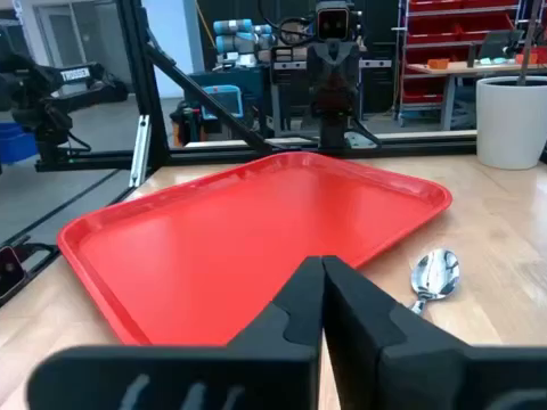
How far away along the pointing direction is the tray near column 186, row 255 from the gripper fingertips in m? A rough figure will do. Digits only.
0.28

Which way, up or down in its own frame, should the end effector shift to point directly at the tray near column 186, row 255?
down

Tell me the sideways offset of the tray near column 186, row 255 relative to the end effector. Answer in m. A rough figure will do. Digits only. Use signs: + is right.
-0.12

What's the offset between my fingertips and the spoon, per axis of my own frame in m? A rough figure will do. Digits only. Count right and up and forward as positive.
[0.13, -0.13, 0.20]

